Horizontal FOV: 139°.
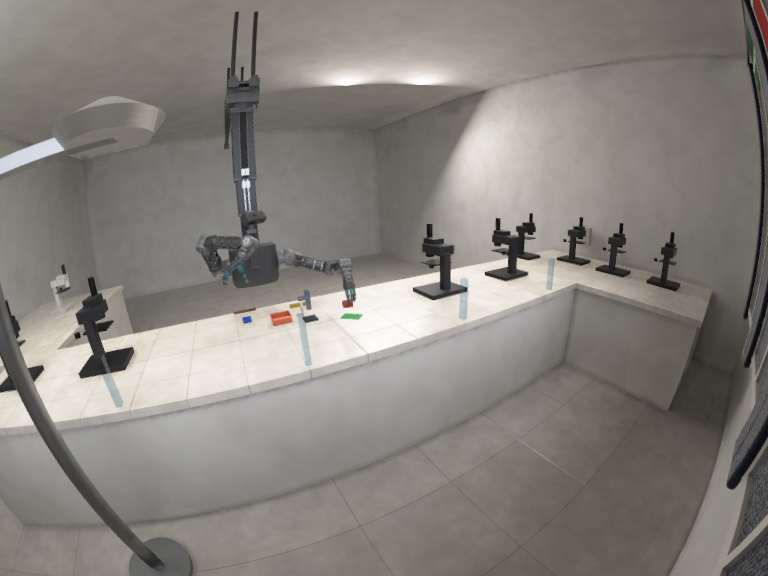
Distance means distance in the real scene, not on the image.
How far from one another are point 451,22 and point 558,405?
3.52 meters

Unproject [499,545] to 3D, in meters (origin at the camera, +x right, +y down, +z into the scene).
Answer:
(0.579, 1.291, 1.143)

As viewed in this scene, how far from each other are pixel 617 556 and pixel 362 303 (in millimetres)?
2294

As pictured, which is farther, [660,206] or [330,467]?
[660,206]

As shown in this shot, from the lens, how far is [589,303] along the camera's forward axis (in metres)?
2.39

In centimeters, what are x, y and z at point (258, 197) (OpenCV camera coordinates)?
(-283.4, -204.4, 657.2)

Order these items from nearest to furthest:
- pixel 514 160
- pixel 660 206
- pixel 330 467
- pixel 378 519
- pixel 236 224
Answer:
pixel 378 519, pixel 330 467, pixel 660 206, pixel 514 160, pixel 236 224

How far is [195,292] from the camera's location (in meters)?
5.72

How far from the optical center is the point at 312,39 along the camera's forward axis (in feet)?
8.05

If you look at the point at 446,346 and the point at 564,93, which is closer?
the point at 446,346

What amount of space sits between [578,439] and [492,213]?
12.403 ft

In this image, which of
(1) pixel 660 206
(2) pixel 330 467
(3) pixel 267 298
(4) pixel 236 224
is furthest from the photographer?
(4) pixel 236 224

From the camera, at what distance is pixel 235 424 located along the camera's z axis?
131.5 cm

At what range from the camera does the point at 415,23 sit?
2.25 metres

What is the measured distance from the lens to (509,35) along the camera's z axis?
231.9cm

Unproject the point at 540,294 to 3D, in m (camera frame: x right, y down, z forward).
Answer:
(1.207, 0.050, 2.240)

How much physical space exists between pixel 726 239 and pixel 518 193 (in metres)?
2.97

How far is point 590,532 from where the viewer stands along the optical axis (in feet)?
3.48

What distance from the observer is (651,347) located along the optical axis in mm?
1876

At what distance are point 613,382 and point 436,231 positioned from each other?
4511 millimetres

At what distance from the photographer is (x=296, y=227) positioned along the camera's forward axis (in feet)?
23.57

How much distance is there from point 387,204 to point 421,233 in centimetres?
154.4
